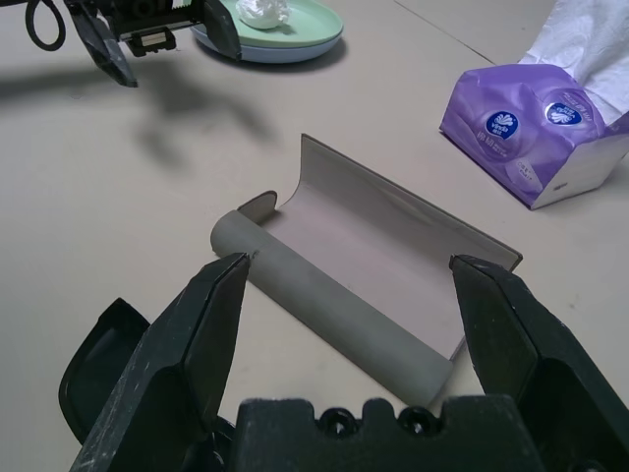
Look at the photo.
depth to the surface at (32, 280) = 0.212 m
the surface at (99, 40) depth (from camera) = 0.257 m
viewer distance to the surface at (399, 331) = 0.187 m
